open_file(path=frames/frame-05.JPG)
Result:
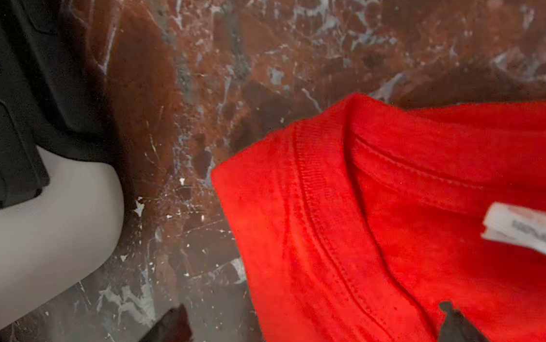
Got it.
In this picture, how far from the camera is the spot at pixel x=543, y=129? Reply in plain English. The spot at pixel x=543, y=129 sits about 9.2 cm away.
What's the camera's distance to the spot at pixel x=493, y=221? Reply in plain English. Roughly 10.0 cm from the viewpoint.
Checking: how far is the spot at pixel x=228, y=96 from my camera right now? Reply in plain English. Estimated at 17.5 cm.
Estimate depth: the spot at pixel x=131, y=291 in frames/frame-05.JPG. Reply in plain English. Roughly 27.7 cm from the viewpoint.
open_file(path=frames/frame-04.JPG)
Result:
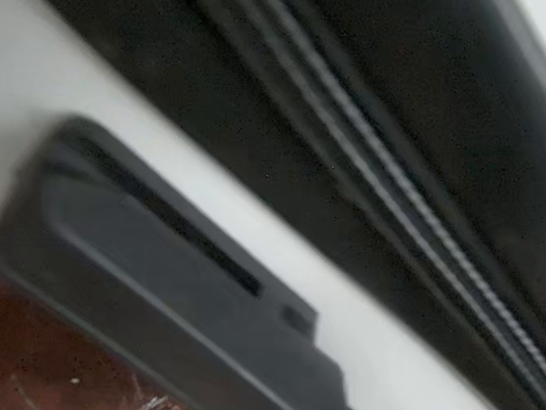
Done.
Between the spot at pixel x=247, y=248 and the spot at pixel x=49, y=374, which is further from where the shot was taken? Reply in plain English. Probably the spot at pixel x=49, y=374.
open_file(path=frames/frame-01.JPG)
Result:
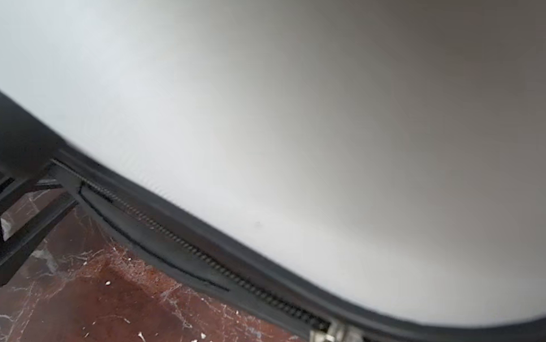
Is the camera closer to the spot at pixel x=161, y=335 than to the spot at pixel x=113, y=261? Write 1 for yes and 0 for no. 1
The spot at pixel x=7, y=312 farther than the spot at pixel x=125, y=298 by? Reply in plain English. Looks like 4.2 cm.
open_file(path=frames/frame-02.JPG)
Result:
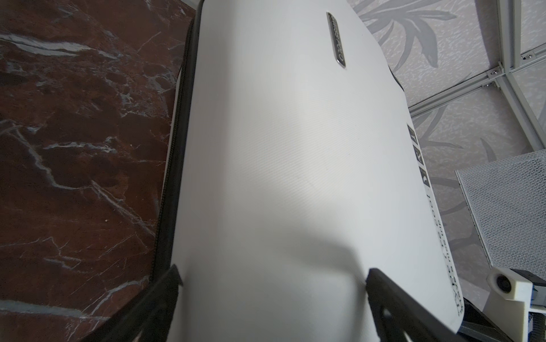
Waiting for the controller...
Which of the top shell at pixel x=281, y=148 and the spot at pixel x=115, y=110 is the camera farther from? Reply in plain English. That's the spot at pixel x=115, y=110.
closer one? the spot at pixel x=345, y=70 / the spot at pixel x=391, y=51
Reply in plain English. The spot at pixel x=345, y=70 is the nearer one.
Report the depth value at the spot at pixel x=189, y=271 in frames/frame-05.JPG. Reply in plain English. 23.0 cm or so.
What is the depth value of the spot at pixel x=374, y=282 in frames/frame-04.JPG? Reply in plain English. 6.3 cm, roughly.
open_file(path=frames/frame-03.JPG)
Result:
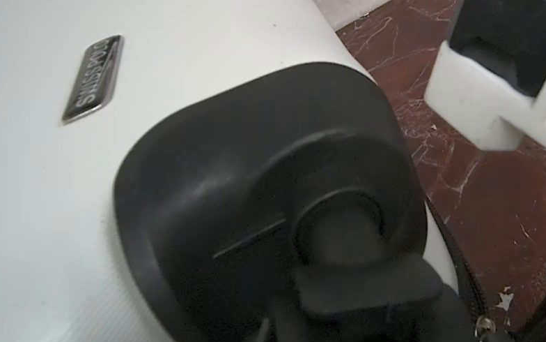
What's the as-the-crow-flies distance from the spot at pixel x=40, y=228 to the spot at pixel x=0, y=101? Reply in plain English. It comes to 8.9 cm.
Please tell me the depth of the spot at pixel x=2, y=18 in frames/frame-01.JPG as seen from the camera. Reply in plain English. 7.1 cm, roughly.
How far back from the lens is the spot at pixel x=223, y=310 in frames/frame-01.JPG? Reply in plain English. Estimated at 22.0 cm.
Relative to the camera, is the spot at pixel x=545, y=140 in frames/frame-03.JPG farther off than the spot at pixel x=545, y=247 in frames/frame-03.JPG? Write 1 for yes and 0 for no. 0
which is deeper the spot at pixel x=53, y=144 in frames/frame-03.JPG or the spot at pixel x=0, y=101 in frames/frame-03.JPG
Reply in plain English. That's the spot at pixel x=0, y=101 in frames/frame-03.JPG.
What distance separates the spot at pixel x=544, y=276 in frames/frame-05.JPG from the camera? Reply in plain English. Depth: 9.6 cm.
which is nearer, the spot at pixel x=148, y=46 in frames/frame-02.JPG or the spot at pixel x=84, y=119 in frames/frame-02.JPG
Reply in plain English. The spot at pixel x=84, y=119 in frames/frame-02.JPG is in front.
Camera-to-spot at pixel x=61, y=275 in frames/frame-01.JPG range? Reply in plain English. Maybe 29.2 cm.
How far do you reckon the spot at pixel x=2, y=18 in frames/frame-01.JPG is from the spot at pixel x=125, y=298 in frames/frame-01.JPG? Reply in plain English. They're about 21.8 cm apart.
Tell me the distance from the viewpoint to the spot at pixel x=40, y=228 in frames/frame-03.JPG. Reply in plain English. It's 12.8 cm away.
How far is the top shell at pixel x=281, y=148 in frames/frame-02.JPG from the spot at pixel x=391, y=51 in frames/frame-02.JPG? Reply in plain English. Looks like 61.6 cm.
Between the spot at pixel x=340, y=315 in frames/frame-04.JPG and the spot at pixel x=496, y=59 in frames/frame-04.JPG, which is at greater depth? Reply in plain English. The spot at pixel x=340, y=315 in frames/frame-04.JPG sits farther back.
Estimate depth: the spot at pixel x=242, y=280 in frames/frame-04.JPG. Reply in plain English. Its depth is about 6.7 cm.
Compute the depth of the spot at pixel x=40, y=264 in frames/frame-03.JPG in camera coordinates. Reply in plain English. Its depth is about 12.0 cm.
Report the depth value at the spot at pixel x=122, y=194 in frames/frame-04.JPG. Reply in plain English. Roughly 6.1 cm from the viewpoint.
